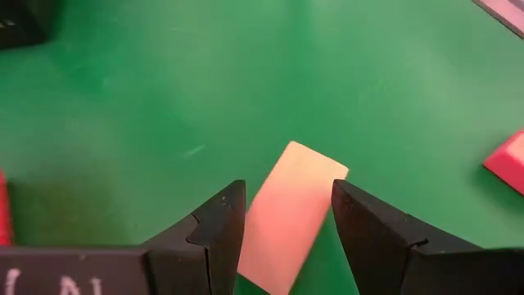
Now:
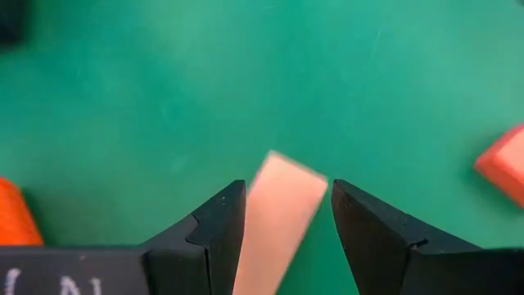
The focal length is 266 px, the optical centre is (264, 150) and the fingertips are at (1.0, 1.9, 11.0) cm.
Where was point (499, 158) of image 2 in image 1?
[509, 153]
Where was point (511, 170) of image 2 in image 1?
[520, 164]
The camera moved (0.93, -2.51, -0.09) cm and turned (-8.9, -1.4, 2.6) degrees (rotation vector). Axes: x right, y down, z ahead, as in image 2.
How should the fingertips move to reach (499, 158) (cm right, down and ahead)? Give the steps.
Match in image 1: (509, 153)
Lens distortion: small
With the camera's turn undone = (509, 153) rotated by (8.9, 1.4, -2.6) degrees = (524, 99)
Shift in y = 99 - 158 = -59 px
Pixels from centre = 99 - 150 = -51 px
Depth = (focal length · move down - pixels from centre · move ahead) / shift = (266 · (-2.51) - (-51) · (-0.09)) / (-59) = (-667.66 - 4.59) / (-59) = -672.25 / (-59) = 11.4 cm
Right of the camera = (x - centre x) · depth / focal length = (499 - 264) · 11.4 / 266 = 10.1 cm
Down from the camera = (y - centre y) · depth / focal length = (158 - 150) · 11.4 / 266 = 0.3 cm
From the fingertips = (right, down, depth) - fingertips = (10.1, 0.3, 11.4) - (1.0, 1.9, 11.0) = (9.1, -1.6, 0.4) cm
Would closing now pinch that exact spot? no
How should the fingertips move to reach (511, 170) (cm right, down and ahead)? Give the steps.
Match in image 1: (520, 164)
Lens distortion: small
With the camera's turn undone = (520, 164) rotated by (8.9, 1.4, -2.6) degrees = (534, 110)
Shift in y = 110 - 170 = -60 px
Pixels from centre = 110 - 150 = -40 px
Depth = (focal length · move down - pixels from centre · move ahead) / shift = (266 · (-2.51) - (-40) · (-0.09)) / (-60) = (-667.66 - 3.6) / (-60) = -671.26 / (-60) = 11.2 cm
Right of the camera = (x - centre x) · depth / focal length = (511 - 264) · 11.2 / 266 = 10.4 cm
Down from the camera = (y - centre y) · depth / focal length = (170 - 150) · 11.2 / 266 = 0.8 cm
From the fingertips = (right, down, depth) - fingertips = (10.4, 0.8, 11.2) - (1.0, 1.9, 11.0) = (9.4, -1.1, 0.2) cm
Would closing now pinch that exact spot? no
